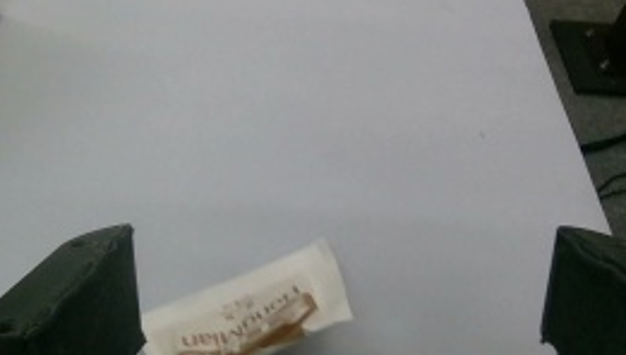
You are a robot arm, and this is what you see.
Prompt: How far is the surface at (557, 13) from me, looking through this camera in m?
Response: 1.52

Prompt: Looking at this photo, what's the depth of the surface at (277, 281) in m?
Response: 0.17

Prompt: Estimate the true distance between the surface at (135, 171) and the surface at (233, 140). I need it in m.
Response: 0.04

